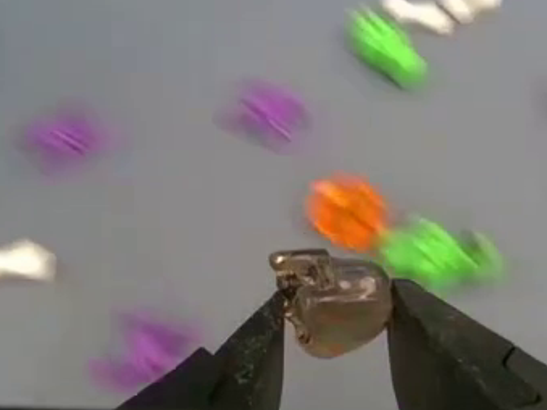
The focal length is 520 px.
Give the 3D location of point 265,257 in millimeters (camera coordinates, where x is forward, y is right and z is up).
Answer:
(167, -3, -17)

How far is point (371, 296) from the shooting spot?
0.325 feet

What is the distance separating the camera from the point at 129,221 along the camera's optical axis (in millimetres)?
169

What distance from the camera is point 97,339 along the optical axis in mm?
148

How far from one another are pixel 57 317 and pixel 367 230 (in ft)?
0.323

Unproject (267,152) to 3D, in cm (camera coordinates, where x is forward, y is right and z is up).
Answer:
(18.8, -0.2, 1.9)

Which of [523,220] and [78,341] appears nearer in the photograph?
[78,341]

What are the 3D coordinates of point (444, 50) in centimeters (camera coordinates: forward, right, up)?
(22.4, 7.3, 6.6)

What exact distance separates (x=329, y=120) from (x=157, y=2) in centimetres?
9.4

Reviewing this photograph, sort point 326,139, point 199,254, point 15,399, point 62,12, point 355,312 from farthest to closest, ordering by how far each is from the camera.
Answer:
point 62,12 > point 326,139 > point 199,254 > point 15,399 > point 355,312

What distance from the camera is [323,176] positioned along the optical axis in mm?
185

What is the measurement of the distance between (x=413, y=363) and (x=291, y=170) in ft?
0.365

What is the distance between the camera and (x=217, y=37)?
216mm

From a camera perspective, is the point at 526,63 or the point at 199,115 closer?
the point at 199,115

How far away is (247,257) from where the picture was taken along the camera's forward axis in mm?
166

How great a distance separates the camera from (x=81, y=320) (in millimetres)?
151

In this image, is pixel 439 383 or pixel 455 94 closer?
pixel 439 383

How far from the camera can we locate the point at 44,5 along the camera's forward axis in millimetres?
217

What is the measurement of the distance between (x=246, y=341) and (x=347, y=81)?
0.506 feet

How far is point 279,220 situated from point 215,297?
0.034 metres

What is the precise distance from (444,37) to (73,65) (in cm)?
15.5

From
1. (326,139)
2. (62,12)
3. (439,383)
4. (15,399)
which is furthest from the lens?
(62,12)

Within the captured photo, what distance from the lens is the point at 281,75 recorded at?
208mm
